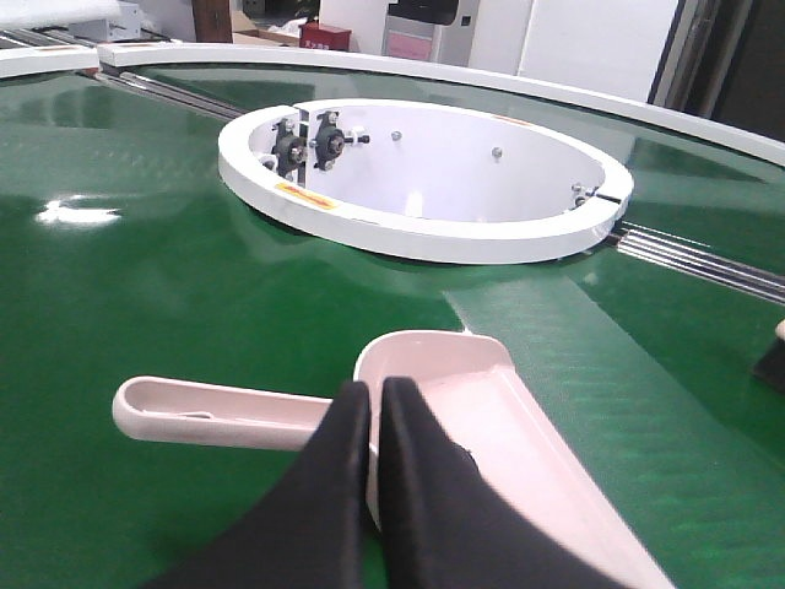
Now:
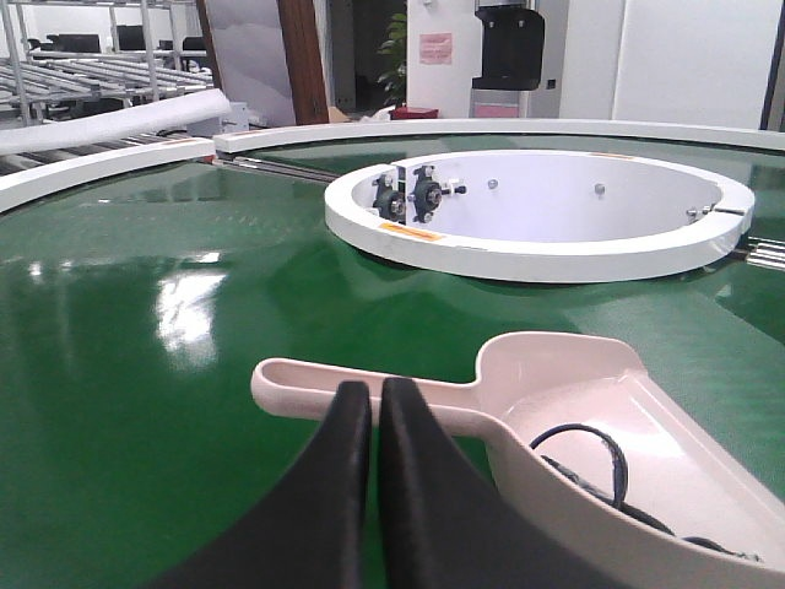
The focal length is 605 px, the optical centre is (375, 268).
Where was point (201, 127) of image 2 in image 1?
[85, 28]
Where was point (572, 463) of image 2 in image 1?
hidden
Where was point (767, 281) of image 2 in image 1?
[631, 271]
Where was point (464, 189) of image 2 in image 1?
[367, 139]
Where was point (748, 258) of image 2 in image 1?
[619, 244]
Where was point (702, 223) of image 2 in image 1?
[584, 210]
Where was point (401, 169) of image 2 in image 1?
[304, 113]
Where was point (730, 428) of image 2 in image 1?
[578, 427]
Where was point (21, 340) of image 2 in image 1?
out of view
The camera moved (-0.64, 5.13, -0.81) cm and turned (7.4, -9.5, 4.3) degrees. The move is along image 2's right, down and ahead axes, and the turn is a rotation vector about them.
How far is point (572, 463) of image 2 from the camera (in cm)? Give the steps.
Same point in image 1: hidden, so can't triangulate
Depth by eye ~ 37.3 cm
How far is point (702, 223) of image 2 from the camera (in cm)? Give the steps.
Same point in image 1: (584, 210)
Lens distortion: small
Without the rotation = (584, 210) rotated by (-7.4, 9.5, -4.3) degrees = (700, 267)
Disparity in y = 267 - 223 = 44 px
Pixels from centre = 267 - 268 = -1 px
Depth = (focal length * move down - pixels from centre * move ahead) / disparity = (605 * 5.13 - (-1) * (-0.81)) / 44 = (3103.65 - 0.81) / 44 = 3102.84 / 44 = 70.5 cm
